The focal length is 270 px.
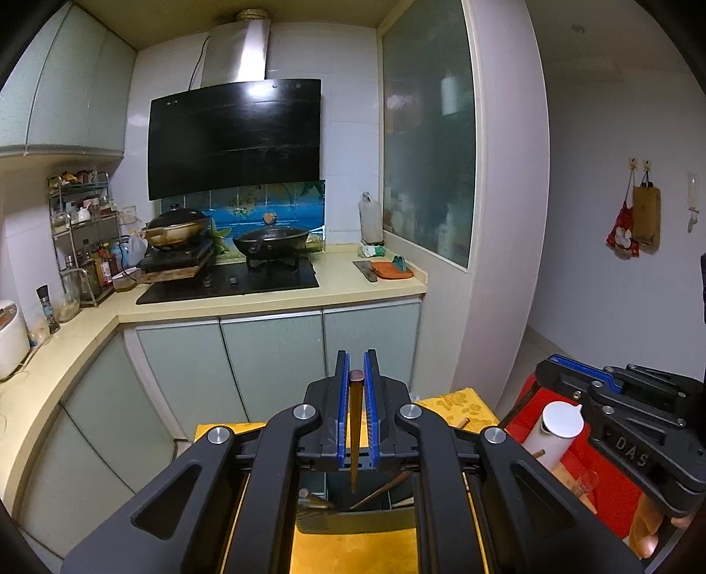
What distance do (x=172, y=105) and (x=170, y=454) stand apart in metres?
1.659

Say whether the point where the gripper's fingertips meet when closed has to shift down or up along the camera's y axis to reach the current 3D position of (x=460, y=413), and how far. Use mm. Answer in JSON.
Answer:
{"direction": "down", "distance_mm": 238}

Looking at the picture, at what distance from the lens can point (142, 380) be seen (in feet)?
2.786

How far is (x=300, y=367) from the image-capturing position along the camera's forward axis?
3.285 feet

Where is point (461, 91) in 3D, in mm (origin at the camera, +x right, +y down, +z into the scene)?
(328, -608, 603)

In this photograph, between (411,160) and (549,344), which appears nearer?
(411,160)

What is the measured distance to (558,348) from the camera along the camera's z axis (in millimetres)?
1674

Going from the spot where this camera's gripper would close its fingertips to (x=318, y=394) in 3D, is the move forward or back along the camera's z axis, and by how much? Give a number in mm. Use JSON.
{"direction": "back", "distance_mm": 37}

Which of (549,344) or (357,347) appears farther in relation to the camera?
(549,344)

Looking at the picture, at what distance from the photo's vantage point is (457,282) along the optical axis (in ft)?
2.630

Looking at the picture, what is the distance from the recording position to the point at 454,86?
0.629m

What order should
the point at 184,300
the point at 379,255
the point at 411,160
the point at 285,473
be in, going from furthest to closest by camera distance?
the point at 379,255 > the point at 411,160 > the point at 184,300 > the point at 285,473

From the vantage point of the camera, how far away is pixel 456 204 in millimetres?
763

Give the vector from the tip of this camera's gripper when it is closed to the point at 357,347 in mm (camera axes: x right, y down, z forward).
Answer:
(20, 172, 901)

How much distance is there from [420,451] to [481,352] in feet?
2.957

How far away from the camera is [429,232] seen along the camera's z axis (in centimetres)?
96.7

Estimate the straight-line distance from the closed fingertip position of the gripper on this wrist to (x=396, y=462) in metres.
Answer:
0.067

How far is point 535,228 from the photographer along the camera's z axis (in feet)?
2.344

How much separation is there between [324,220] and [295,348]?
2.340ft

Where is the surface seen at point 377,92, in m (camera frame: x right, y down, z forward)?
(0.132, -1.080, 1.168)

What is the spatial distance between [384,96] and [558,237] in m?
1.597

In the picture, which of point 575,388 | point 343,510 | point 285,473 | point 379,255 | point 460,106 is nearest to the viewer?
point 285,473

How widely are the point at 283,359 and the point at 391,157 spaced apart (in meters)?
1.035

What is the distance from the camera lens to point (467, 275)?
2.445ft

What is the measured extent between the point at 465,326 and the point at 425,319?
0.828ft

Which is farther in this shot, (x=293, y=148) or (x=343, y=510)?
(x=293, y=148)

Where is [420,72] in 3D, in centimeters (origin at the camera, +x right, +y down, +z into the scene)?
(26.8, -87.3, 78.7)
